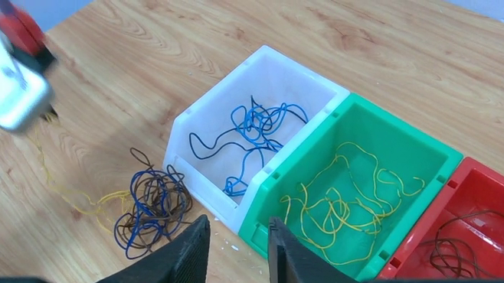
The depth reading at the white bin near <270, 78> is 40.0 centimetres.
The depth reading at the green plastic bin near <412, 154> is 32.4 centimetres.
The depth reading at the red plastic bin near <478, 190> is 29.3 centimetres.
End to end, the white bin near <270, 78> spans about 18.3 centimetres.
